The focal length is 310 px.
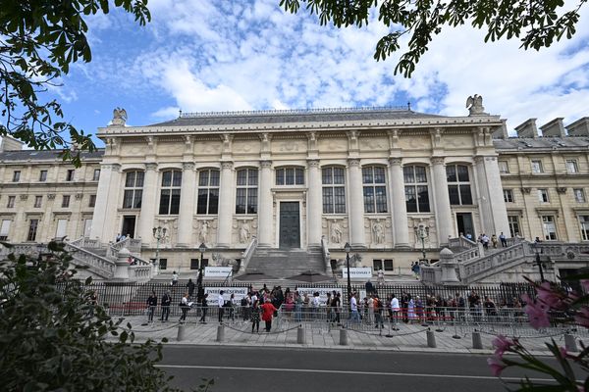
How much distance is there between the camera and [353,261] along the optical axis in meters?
28.6

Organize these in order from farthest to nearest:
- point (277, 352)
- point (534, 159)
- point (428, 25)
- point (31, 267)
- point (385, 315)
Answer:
1. point (534, 159)
2. point (385, 315)
3. point (277, 352)
4. point (428, 25)
5. point (31, 267)

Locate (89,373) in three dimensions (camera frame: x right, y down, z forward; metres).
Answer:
(-1.19, 1.04, 1.82)

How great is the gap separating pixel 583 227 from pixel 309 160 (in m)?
33.5

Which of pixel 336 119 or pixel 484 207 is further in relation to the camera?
pixel 336 119

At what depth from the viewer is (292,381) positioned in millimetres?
7703

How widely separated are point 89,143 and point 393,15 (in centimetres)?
569

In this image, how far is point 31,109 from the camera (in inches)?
202

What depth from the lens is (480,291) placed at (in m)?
17.4

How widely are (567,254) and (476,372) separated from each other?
1723 cm

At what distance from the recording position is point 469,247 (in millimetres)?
26594

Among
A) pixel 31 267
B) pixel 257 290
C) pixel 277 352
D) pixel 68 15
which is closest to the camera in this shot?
pixel 31 267

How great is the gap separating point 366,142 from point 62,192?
40.9 metres

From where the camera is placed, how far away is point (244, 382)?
7.62 meters

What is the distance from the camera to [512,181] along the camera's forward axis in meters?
39.2

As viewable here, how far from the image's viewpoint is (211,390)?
7.53m

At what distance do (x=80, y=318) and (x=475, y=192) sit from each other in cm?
3618

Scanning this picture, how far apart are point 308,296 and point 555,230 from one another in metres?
36.5

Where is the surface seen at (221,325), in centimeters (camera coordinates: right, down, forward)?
(-285, 508, 1223)

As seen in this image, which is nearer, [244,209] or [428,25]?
[428,25]

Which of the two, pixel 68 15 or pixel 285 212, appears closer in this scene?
pixel 68 15

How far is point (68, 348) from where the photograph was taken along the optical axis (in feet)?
5.74

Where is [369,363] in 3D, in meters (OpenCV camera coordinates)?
(2.27, 5.05, 9.46)
